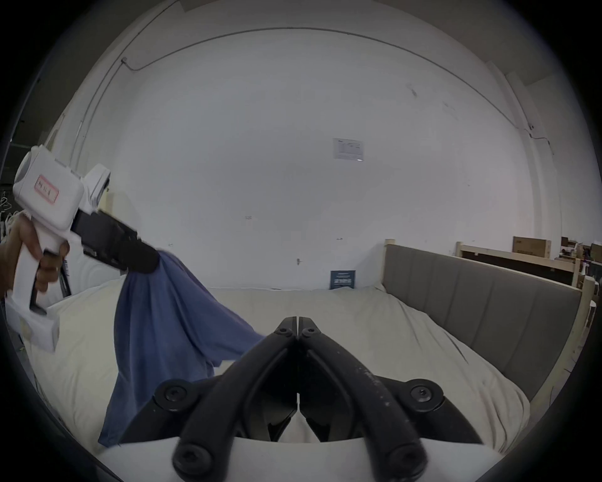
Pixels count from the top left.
Depth estimate for the spot at (x=225, y=173), please. Report lengths in centimetres. Tell me briefly.
Somewhere near 111.6 centimeters.

distance the spot at (x=329, y=279) and the spot at (x=184, y=119)
Report lengths in centimetres. Tell me briefly.
roughly 174.8 centimeters

How far apart are the spot at (x=225, y=173) and the spot at (x=302, y=213) in real space, point to point (centimetres)? Tell me briefly.
About 61.8 centimeters, straight-line.

Report the depth value at the spot at (x=302, y=181). Report lengths in centimetres. Tell me briefly.
About 114.4 centimeters from the camera.

please estimate depth for the spot at (x=175, y=109)
Report lengths in centimetres. Answer in a sentence.
The spot at (x=175, y=109) sits about 102.8 centimeters away.

What's the range from the camera to the spot at (x=302, y=213) (centimetres)? Answer in a sentence.
It's 116.0 centimeters away.

I'm checking: the spot at (x=171, y=114) further than 40 centimeters from the camera? Write 1 for yes and 0 for no.
1

How far is the spot at (x=184, y=119) from me, looking through this camera (centimetres)? Answer in a sentence.
The spot at (x=184, y=119) sits about 104.9 centimeters away.

